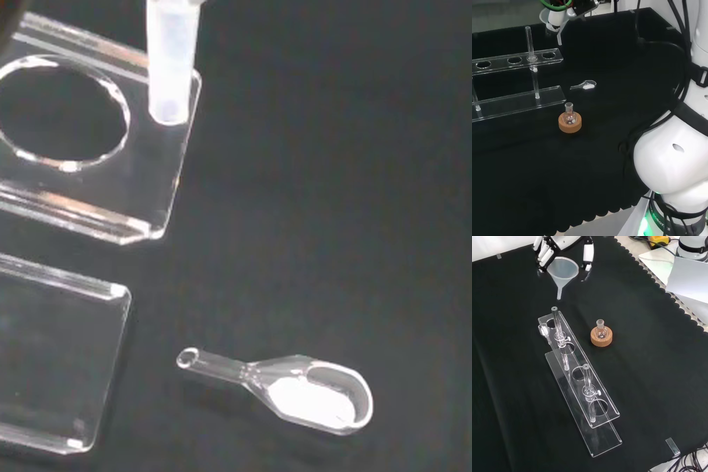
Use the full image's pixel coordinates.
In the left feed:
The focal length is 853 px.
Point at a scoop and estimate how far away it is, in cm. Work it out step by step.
Pixel: (286, 387)
Edges: (178, 357), (373, 409)
Span in the image = √((373 - 178)² + (409 - 357)²) = 202 px
True span ≈ 10.8 cm
Depth = focal length × true span / span in the image = 853 × 10.8 / 202 = 45.6 cm
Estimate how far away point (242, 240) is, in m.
0.50
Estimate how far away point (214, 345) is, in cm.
46.2
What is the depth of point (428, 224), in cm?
54.7
